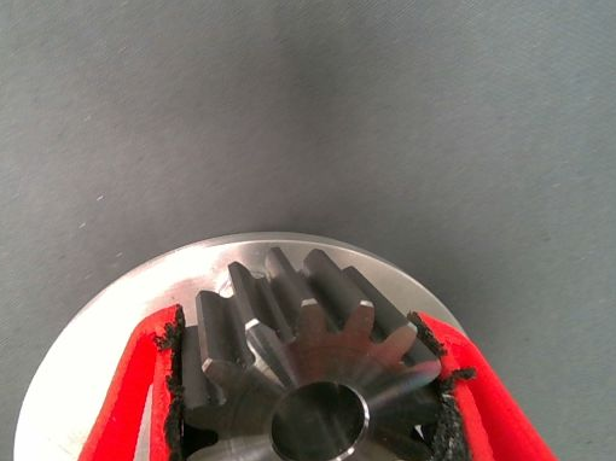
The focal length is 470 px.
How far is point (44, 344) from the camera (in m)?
0.116
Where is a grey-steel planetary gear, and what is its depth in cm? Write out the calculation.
Pixel: (307, 373)
Edge pixels: (182, 374), (437, 374)
Size in pixels = 437 - 182 = 255 px
Physical size: about 4.2 cm
Distance from the camera = focal length * physical size / size in pixels = 470 * 4.2 / 255 = 7.7 cm
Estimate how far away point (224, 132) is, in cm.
10.5
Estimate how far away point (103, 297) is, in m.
0.107
